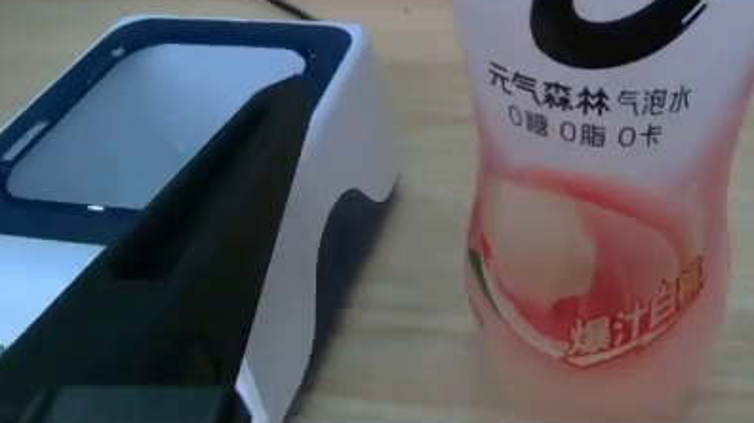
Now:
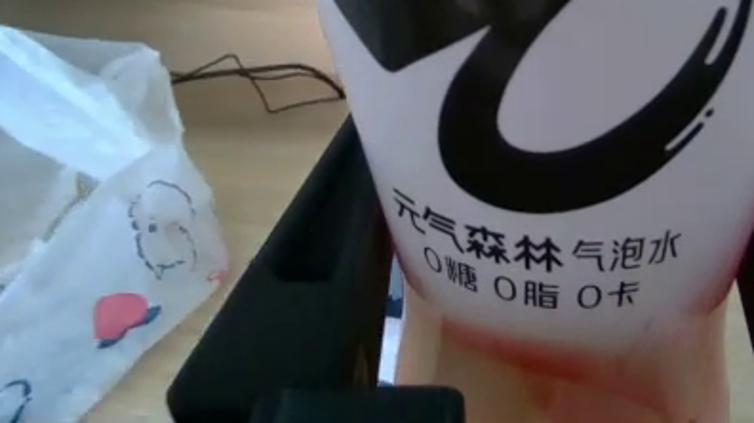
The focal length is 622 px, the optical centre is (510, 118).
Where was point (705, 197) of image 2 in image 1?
moved
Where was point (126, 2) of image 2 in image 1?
out of view
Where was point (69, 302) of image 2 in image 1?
out of view
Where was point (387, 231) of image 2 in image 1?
on the gripper
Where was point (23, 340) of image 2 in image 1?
out of view
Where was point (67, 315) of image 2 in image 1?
out of view
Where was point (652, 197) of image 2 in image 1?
moved
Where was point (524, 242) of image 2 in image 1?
moved
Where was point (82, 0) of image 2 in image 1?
out of view
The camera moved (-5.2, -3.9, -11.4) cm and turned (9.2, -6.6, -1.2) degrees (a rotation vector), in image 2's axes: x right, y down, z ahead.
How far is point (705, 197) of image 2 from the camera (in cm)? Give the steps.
Match in image 1: it moved, so can't triangulate
Depth by eye ≈ 7.6 cm
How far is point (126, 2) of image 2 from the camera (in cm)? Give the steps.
Match in image 1: out of view, so can't triangulate
Depth by eye ≈ 69.8 cm
